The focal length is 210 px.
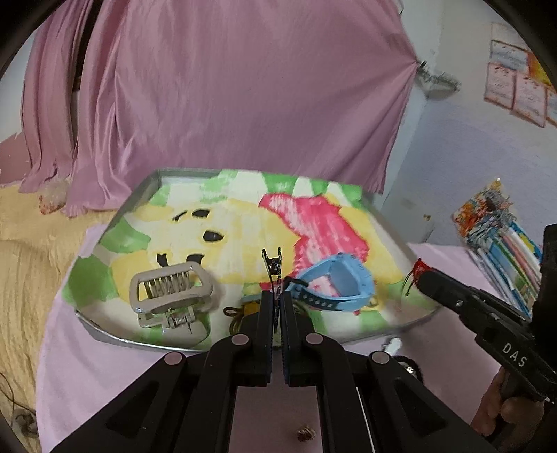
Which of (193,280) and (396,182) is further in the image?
(396,182)

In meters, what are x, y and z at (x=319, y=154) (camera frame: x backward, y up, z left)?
(-0.930, 0.416, -0.207)

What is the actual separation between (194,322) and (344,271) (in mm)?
136

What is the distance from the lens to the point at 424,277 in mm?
129

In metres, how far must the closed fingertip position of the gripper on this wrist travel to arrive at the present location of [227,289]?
0.067

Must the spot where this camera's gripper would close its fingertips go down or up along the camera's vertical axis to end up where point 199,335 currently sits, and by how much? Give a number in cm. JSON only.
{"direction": "down", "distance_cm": 3.1}

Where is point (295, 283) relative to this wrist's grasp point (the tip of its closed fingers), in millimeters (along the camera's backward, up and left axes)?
(-47, 1, -17)

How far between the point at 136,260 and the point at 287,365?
0.571 ft

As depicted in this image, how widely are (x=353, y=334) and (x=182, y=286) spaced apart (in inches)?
6.04

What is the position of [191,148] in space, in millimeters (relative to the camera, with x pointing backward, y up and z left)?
(-750, 374, 333)

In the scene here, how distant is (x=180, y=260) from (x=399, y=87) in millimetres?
1230

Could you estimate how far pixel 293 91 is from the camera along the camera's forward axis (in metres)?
0.738

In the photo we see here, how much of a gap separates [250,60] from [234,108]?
0.736 feet

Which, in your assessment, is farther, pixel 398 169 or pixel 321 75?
pixel 398 169

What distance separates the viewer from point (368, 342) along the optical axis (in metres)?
0.171

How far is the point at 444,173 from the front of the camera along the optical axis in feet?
2.885

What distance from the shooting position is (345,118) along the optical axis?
85.1cm

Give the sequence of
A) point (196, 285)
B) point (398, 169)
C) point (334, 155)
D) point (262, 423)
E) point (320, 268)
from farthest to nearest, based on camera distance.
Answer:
point (398, 169) → point (334, 155) → point (320, 268) → point (196, 285) → point (262, 423)

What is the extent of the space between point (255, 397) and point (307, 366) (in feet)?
0.280

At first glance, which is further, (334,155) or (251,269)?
(334,155)

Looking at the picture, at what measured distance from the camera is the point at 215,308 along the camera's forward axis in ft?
0.540

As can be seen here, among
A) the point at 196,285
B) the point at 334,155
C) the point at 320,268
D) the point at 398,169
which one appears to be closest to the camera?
the point at 196,285

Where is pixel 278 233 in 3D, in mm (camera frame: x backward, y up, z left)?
(-266, 11, -3)

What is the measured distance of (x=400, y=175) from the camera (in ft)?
3.932

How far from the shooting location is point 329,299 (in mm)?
170

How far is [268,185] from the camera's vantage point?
0.312 metres

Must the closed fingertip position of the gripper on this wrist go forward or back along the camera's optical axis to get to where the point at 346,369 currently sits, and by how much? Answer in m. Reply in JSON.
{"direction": "back", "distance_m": 0.071}
